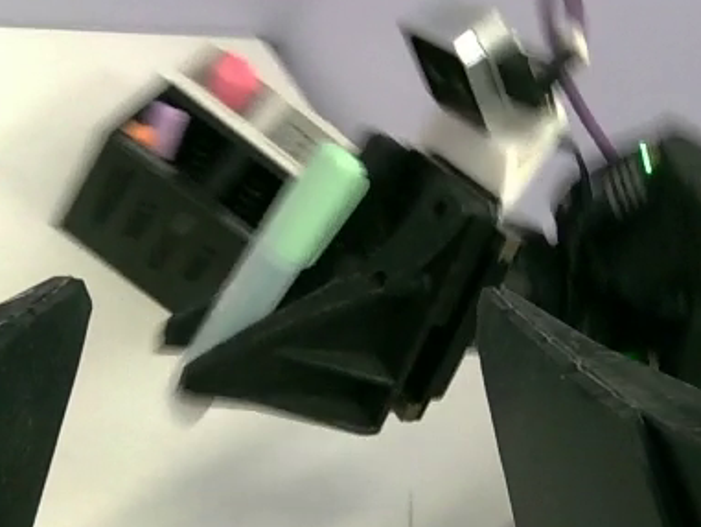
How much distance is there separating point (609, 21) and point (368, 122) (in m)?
0.340

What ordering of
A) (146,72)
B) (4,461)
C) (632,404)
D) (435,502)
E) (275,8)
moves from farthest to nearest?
(275,8)
(146,72)
(435,502)
(4,461)
(632,404)

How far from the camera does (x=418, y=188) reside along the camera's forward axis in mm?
291

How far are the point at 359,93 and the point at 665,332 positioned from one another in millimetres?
717

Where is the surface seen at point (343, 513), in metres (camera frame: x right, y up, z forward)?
(-0.007, -0.218, 0.648)

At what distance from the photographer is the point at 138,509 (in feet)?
1.779

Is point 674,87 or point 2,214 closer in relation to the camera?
point 2,214

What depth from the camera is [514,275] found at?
28.9 cm

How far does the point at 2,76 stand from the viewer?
69.5 centimetres

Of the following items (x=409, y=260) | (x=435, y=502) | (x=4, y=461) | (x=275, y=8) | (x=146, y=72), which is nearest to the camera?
(x=4, y=461)

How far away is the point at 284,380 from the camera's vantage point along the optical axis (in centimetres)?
27.3

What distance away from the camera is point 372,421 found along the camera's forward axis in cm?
28.7

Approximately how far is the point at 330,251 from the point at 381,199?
1.18 inches

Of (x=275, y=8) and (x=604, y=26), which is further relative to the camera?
(x=275, y=8)

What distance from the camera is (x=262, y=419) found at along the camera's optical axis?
2.142 ft

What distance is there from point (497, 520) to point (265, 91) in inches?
19.38

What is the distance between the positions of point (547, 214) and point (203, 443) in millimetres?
467

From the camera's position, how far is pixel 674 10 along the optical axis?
2.333 ft

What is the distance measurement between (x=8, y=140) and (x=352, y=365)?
522 millimetres

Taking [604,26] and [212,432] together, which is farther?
[604,26]

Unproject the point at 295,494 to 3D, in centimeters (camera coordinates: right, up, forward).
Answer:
(-4.8, -19.7, 63.0)

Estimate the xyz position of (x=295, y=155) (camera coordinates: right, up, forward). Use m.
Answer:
(-0.059, 0.114, 0.756)

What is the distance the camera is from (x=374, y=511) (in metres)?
0.669
